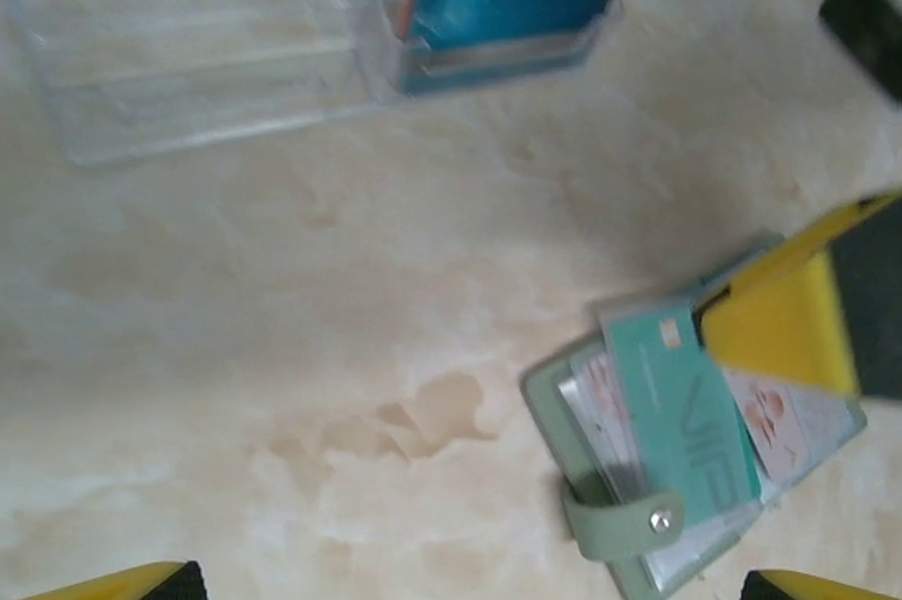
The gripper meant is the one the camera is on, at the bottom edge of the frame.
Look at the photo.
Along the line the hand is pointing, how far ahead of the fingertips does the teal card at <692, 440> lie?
0.149 meters
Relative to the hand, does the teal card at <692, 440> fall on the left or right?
Right
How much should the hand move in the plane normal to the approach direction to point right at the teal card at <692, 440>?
0.088 meters right, 0.069 meters down
